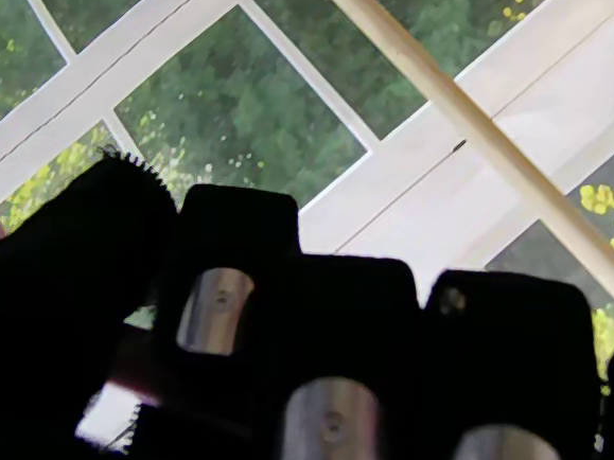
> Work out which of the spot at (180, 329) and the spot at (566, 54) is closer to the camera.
The spot at (180, 329)
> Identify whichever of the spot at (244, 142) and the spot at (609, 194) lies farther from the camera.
The spot at (244, 142)
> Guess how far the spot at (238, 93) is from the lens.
Around 0.552 m
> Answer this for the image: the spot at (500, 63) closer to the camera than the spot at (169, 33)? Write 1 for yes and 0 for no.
1
